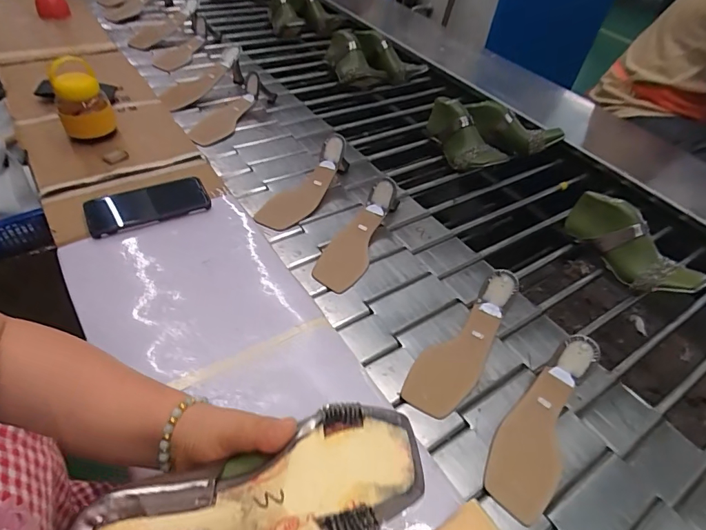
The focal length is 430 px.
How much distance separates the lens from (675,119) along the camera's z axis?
106.4cm

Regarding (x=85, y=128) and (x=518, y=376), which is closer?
(x=518, y=376)

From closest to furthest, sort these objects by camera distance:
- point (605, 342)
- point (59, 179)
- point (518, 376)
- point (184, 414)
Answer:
1. point (184, 414)
2. point (518, 376)
3. point (59, 179)
4. point (605, 342)

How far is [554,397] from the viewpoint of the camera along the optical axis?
20.29 inches

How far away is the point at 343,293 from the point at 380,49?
2.496 ft

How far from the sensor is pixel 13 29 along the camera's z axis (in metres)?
1.08

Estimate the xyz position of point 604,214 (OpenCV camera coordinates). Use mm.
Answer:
(421, -84, 720)

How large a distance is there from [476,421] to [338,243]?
32.9cm

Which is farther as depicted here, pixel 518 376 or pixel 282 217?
pixel 282 217

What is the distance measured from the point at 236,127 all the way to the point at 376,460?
789mm

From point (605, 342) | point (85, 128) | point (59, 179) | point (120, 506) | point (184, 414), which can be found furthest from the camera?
point (605, 342)

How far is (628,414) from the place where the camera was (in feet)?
1.78

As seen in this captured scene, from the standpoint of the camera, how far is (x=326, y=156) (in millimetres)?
769

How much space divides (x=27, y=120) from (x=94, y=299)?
43.6cm

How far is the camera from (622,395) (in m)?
0.56

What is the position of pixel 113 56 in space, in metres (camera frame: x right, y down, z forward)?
(-0.531, -0.463, 0.955)

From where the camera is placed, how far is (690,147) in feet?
3.42

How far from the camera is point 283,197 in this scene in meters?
0.74

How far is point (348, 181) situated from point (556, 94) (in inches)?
31.06

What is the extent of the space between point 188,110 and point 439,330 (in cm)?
72.4

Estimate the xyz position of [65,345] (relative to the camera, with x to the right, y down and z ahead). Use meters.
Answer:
(-0.239, 0.067, 0.358)

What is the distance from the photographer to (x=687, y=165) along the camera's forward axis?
3.409 feet

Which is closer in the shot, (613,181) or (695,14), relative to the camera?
(613,181)
